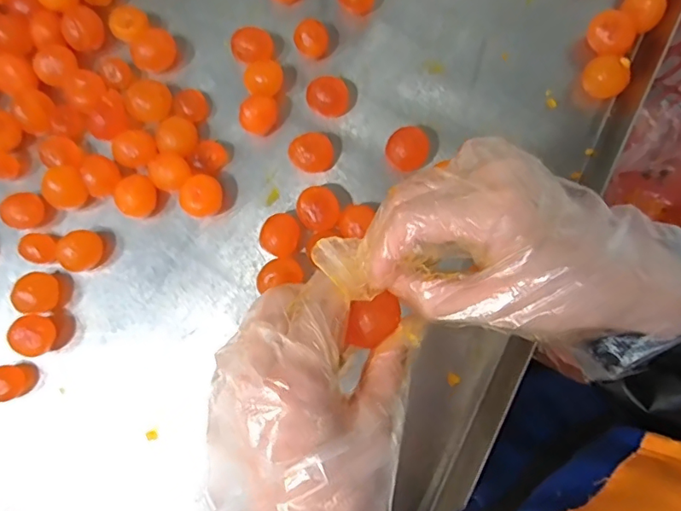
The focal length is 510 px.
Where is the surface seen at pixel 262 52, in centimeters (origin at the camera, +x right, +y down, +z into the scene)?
(-6.1, -15.8, 38.9)

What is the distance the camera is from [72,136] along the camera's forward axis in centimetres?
38.7

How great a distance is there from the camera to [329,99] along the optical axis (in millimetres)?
381

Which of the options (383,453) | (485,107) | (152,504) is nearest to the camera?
(383,453)

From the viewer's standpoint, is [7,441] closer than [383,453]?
No

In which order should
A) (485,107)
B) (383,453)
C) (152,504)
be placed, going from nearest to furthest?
(383,453)
(152,504)
(485,107)

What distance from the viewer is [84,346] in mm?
373

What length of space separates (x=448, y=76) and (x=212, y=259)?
0.766 feet

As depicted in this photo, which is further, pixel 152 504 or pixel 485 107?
pixel 485 107

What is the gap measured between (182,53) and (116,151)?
10.0 centimetres

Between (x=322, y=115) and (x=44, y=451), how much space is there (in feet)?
1.055

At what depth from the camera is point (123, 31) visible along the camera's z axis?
0.392 metres

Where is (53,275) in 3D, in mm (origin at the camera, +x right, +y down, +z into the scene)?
(-215, 15, 374)

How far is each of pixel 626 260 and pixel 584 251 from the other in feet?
0.068

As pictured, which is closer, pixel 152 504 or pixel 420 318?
pixel 420 318

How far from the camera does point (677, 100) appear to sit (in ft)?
2.341

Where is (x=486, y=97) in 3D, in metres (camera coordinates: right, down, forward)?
(0.114, -0.124, 0.398)

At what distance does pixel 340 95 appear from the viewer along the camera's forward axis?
15.14 inches

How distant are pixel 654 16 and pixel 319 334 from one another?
370 mm

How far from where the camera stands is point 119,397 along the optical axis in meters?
0.368

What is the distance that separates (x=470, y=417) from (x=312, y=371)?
20.0 centimetres

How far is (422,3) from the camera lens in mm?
411

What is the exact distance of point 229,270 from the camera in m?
0.378
